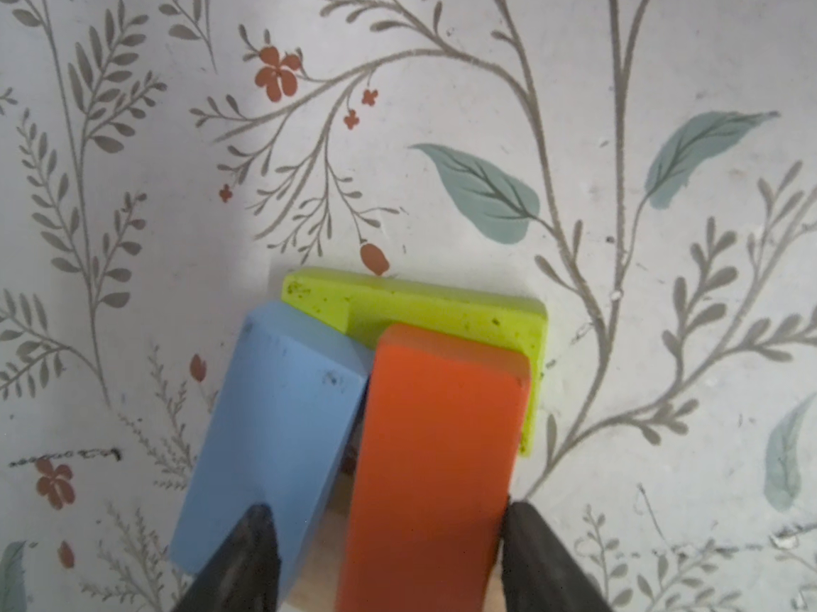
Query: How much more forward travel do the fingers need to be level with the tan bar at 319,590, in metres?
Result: 0.010
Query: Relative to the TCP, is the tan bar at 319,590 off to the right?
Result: no
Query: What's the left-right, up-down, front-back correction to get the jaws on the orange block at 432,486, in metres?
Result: right 0.007, up 0.011 and forward 0.001
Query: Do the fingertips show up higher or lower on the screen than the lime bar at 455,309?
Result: lower
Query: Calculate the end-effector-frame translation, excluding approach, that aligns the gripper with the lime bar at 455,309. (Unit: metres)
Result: right 0.013 and up 0.032
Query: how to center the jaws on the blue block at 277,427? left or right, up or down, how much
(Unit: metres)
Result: left 0.023 and up 0.015
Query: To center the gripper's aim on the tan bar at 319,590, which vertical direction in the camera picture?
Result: down
